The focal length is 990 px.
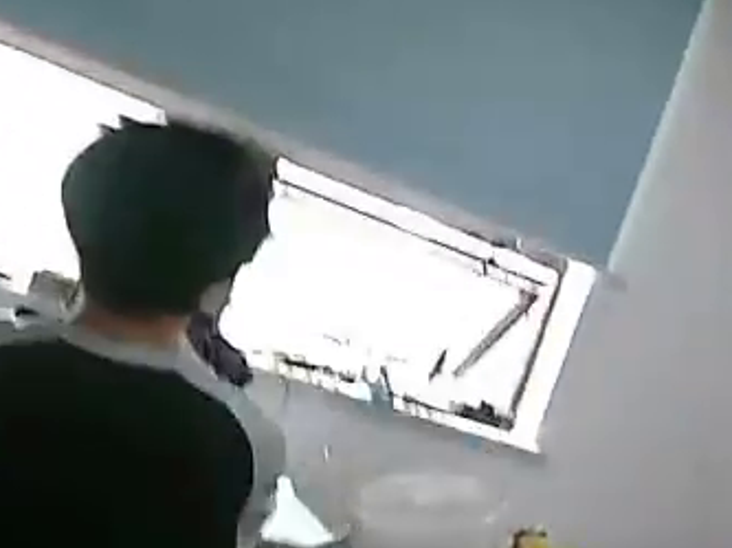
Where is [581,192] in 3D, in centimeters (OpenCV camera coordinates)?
(54.2, -20.6, 248.2)

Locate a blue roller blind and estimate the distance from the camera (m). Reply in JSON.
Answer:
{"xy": [269, 18], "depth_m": 2.229}

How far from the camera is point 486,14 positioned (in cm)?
237.3

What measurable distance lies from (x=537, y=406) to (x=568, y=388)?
100 millimetres

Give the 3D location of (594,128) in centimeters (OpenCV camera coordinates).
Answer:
(57.4, -36.5, 248.2)

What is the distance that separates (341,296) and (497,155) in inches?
19.99

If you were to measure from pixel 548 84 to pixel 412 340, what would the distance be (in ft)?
2.33

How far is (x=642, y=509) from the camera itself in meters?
2.64

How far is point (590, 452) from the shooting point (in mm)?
2605

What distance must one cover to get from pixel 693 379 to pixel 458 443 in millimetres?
728

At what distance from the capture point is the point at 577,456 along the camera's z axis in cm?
259.1

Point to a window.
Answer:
(401, 315)

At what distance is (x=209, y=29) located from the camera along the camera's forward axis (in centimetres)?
219.6

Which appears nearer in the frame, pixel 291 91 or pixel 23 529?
pixel 23 529

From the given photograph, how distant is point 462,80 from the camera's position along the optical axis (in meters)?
2.37

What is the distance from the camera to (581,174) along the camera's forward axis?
2.48 meters

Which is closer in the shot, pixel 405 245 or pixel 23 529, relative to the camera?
pixel 23 529

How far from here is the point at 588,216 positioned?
8.185ft
